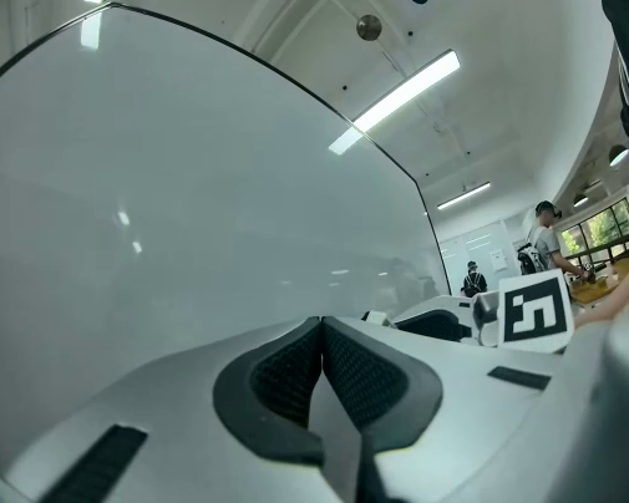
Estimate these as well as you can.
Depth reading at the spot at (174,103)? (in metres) The spot at (174,103) sits about 0.162 meters away.
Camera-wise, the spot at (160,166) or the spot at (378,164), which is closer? That would be the spot at (160,166).
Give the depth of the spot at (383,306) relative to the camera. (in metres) Roughly 0.349 meters.
